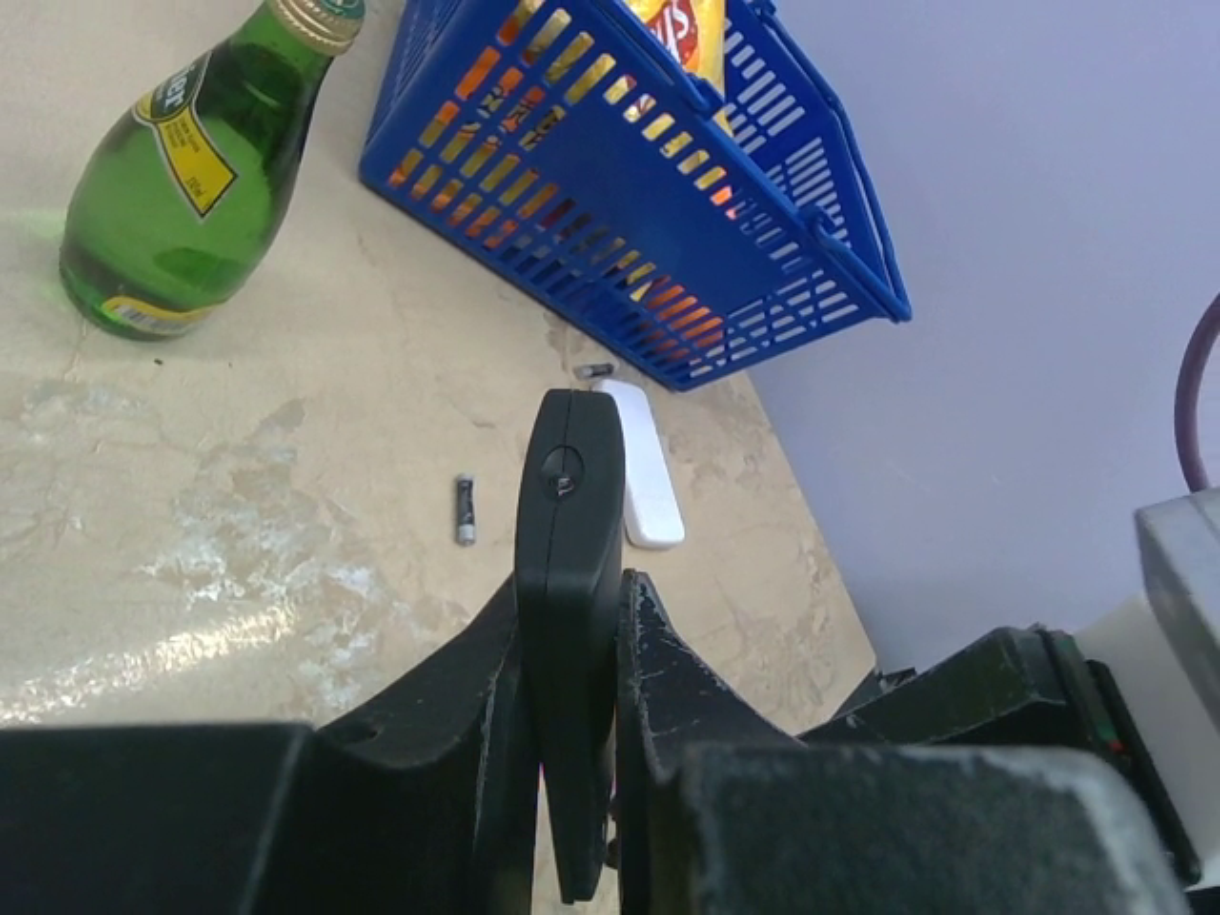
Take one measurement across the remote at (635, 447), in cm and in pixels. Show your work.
Actual size ≈ 13.3 cm
Opposite edges: (621, 383), (659, 548)
Size in pixels = √((659 − 621)² + (548 − 383)²) = 169 px
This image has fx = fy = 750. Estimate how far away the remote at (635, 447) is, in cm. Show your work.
Depth = focal length × actual size ÷ size in pixels = 750 × 13.3 ÷ 169 = 59.0 cm
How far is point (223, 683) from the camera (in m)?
0.304
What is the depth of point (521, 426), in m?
0.503
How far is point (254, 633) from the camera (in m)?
0.320
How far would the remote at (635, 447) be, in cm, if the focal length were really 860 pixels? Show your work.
Depth = focal length × actual size ÷ size in pixels = 860 × 13.3 ÷ 169 = 67.7 cm
